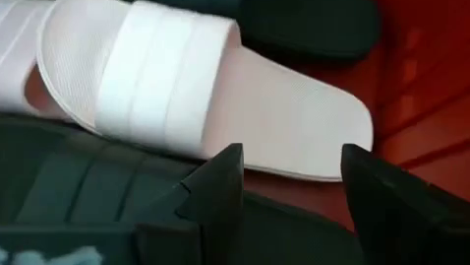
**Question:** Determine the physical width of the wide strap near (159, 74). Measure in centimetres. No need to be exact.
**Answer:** 7 centimetres, roughly.

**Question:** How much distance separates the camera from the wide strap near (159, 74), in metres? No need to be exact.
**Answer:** Looks like 0.19 metres.

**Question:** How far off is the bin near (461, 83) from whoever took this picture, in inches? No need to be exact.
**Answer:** I'd say 8 inches.

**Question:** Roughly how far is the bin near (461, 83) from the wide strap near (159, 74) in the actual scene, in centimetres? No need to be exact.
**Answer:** Just about 19 centimetres.

